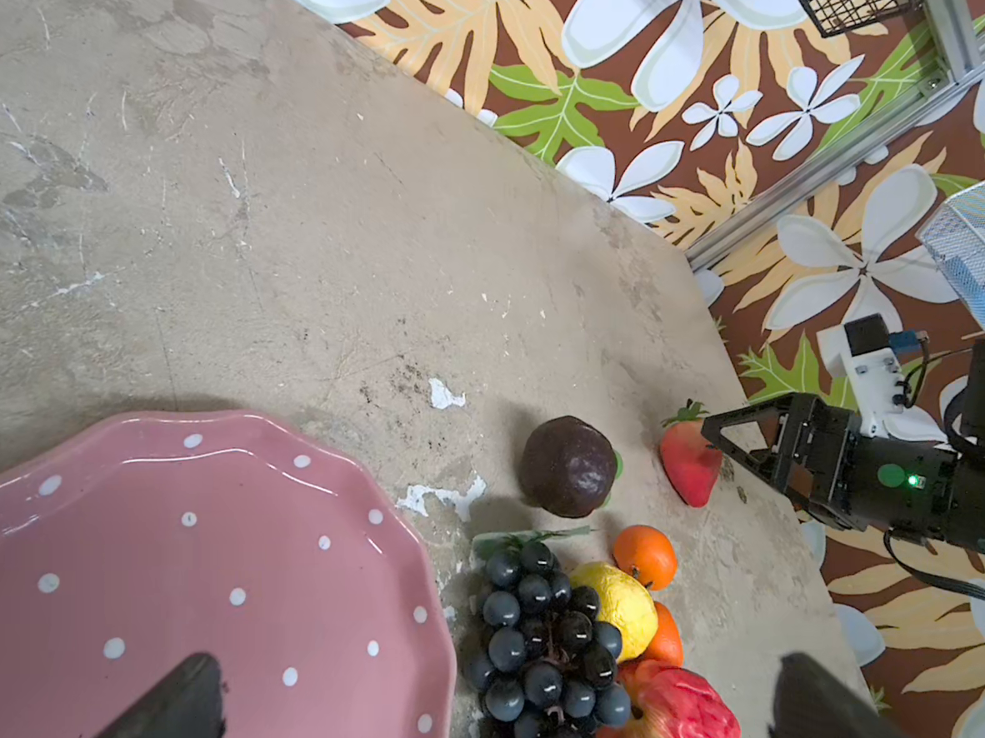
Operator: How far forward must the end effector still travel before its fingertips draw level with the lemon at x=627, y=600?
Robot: about 17 cm
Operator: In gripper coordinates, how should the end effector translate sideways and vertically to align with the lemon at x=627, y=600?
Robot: 7 cm right, then 17 cm down
